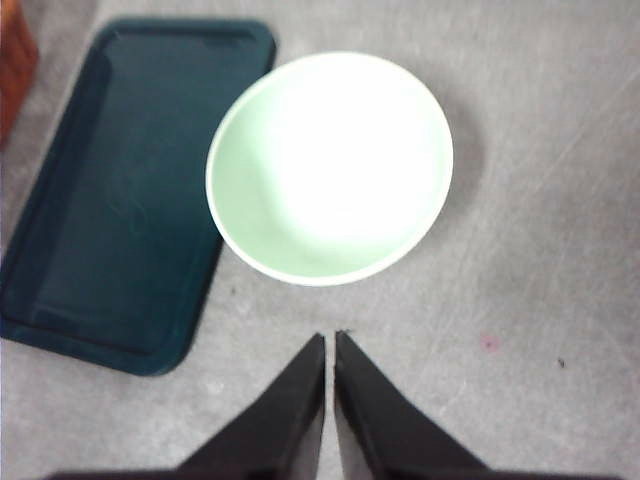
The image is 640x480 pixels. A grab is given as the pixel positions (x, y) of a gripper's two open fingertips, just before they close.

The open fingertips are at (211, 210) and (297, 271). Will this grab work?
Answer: No

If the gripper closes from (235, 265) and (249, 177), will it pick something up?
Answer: No

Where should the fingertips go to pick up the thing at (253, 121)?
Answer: [[204, 246], [281, 194]]

